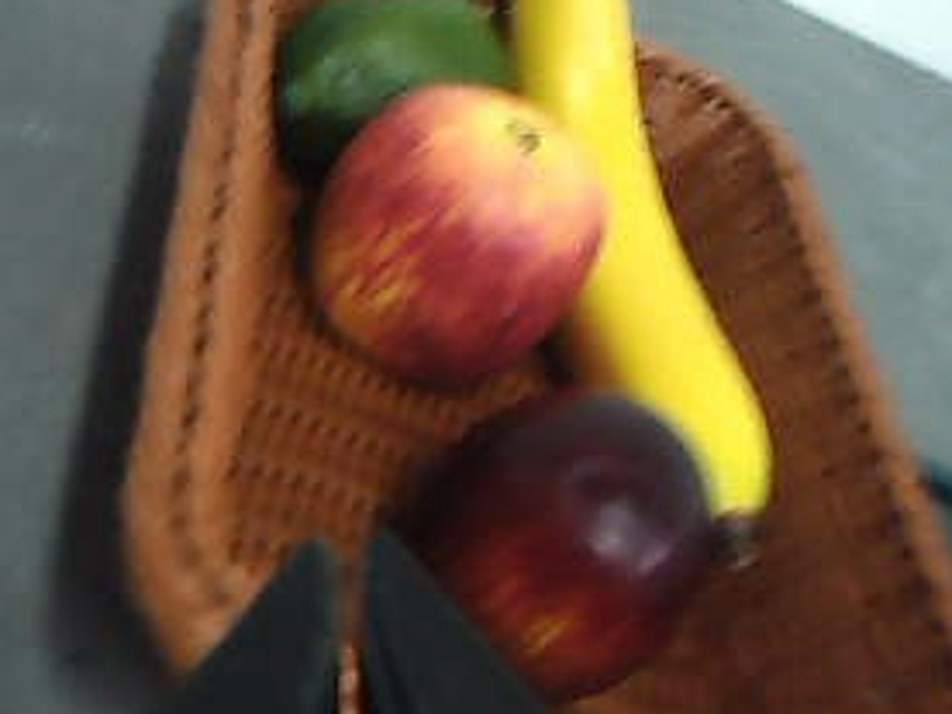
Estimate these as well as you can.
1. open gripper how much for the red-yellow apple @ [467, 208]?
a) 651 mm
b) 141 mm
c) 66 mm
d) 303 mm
c) 66 mm
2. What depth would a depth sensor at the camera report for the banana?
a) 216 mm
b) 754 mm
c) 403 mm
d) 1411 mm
c) 403 mm
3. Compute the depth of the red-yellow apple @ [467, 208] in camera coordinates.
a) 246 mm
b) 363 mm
b) 363 mm
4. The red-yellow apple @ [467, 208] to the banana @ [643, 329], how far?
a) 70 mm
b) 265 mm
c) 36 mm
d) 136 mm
a) 70 mm
